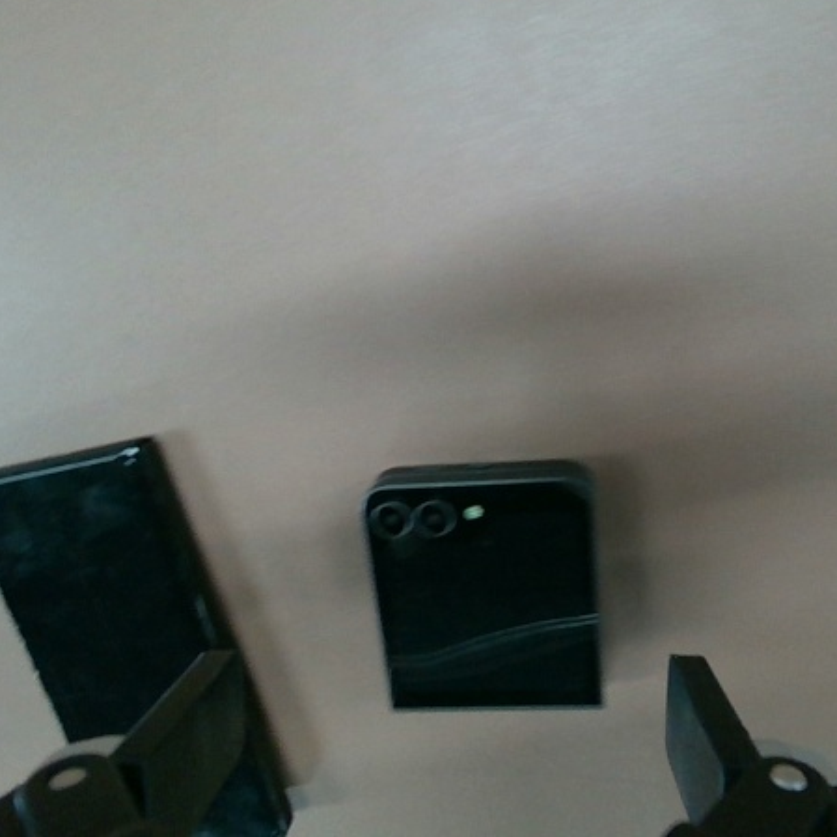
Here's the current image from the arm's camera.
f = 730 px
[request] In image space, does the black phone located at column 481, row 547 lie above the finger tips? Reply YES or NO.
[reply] YES
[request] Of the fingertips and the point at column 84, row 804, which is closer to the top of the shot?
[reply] the fingertips
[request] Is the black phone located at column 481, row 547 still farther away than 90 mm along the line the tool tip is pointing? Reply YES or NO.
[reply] NO
